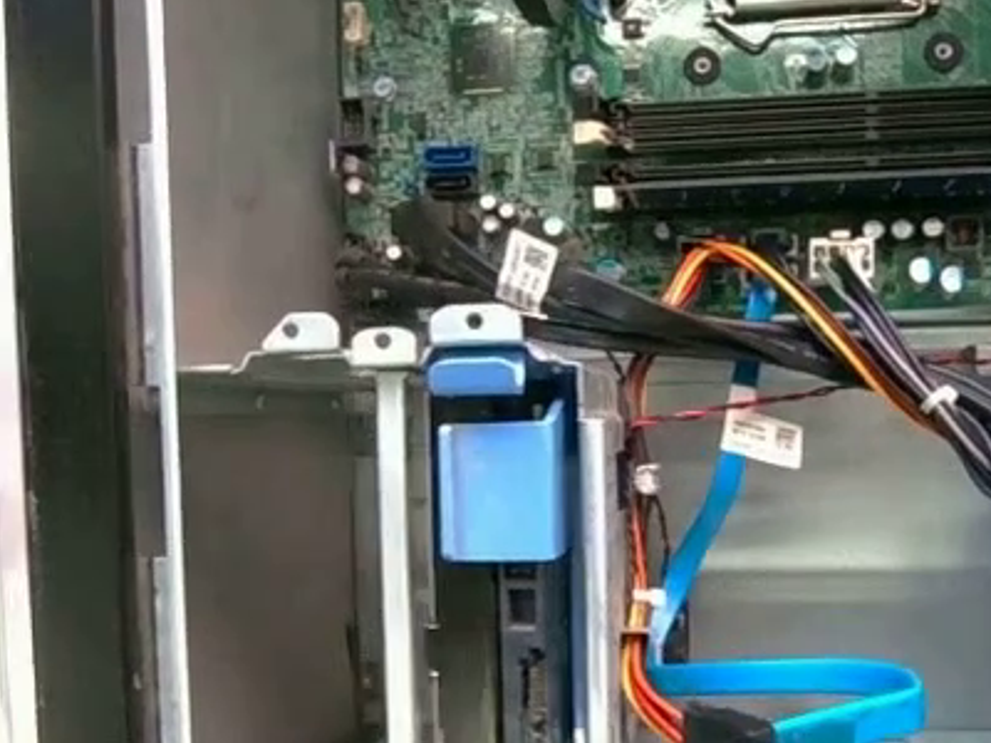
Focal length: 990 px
Operator: How far off is the blue block @ (501, 469) from whoever took this picture, in m? A rough figure will do.
Robot: 0.19 metres.
Operator: Does the blue block @ (501, 469) stretch wider than 0.01 metres? Yes or no?
Robot: Yes.
